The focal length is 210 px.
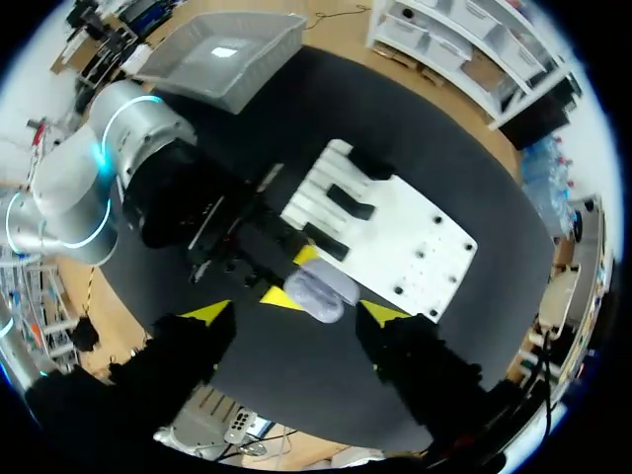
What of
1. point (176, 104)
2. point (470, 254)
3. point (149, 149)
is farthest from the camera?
point (176, 104)

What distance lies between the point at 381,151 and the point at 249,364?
40.0cm

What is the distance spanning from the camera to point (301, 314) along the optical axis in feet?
0.932

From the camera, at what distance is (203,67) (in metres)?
0.324

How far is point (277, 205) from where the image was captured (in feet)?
0.961

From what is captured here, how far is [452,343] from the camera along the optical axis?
0.260 m

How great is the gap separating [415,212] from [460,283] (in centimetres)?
15.0

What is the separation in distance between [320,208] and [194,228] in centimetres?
17.4

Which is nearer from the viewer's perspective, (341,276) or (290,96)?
(341,276)

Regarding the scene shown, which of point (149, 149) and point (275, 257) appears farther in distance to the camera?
point (275, 257)

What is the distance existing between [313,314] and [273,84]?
36.5cm

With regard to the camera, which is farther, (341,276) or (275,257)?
(275,257)

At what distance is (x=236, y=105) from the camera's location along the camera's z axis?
11.07 inches

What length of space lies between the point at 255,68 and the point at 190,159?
0.815 feet

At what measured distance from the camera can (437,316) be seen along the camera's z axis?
262 mm

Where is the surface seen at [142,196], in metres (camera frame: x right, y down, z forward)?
(-0.090, -0.019, 0.091)

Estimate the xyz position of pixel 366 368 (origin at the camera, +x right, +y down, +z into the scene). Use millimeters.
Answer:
(102, 223, 271)

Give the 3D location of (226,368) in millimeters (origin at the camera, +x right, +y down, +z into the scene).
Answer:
(-133, 241, 287)

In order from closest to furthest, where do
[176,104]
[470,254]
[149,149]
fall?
1. [149,149]
2. [470,254]
3. [176,104]

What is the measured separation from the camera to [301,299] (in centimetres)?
15.3

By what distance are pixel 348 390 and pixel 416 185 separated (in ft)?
1.158

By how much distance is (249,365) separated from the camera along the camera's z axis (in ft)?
0.935

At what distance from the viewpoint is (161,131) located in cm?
14.0
